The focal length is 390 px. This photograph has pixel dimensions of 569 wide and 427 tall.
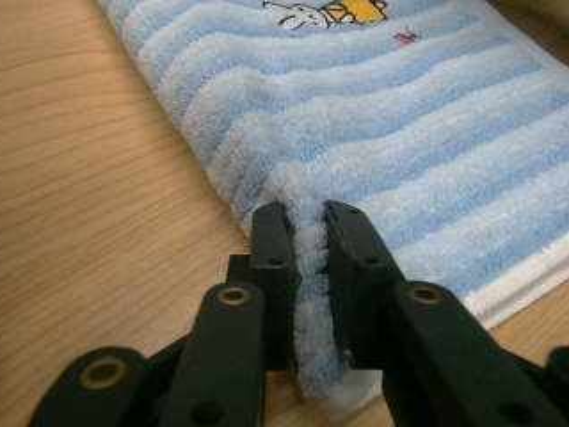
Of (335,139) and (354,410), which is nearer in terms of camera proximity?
(354,410)

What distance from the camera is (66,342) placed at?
9.7 cm

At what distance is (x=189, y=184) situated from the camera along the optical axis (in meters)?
0.127

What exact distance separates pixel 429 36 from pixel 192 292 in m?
0.142

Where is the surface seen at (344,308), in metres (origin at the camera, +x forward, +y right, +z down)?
(0.080, 0.012, 0.020)

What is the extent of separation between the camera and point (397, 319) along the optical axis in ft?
0.221

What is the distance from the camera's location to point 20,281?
0.339 ft

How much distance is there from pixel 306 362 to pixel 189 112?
2.94 inches

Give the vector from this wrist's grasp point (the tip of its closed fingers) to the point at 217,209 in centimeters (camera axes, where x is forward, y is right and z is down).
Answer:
(0.7, -2.5, -0.9)

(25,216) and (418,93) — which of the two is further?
(418,93)

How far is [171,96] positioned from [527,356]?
0.125 metres

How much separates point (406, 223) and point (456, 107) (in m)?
0.058

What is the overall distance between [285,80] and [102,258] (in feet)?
0.260

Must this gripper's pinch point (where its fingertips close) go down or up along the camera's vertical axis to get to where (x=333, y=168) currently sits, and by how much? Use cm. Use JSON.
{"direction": "up", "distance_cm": 2.0}

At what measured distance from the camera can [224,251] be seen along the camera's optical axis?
0.380 feet

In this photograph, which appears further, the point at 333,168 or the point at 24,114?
the point at 24,114

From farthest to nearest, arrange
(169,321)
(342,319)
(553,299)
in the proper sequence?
(553,299)
(169,321)
(342,319)

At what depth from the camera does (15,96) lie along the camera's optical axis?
13.7 centimetres

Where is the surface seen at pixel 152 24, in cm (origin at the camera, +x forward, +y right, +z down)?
(12.9, -4.5, -6.4)

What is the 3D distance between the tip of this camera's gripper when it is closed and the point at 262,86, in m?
0.047

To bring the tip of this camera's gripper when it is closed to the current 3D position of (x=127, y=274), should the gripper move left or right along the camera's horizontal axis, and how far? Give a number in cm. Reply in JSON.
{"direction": "left", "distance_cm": 4.9}

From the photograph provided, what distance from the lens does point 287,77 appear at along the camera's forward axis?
0.419 feet

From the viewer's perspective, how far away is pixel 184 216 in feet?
0.395

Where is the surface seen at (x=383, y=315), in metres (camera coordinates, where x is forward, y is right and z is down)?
(0.075, 0.019, 0.020)

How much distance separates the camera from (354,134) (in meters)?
0.118

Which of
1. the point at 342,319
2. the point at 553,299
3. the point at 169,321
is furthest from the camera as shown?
the point at 553,299

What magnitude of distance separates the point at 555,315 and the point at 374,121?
0.081 m
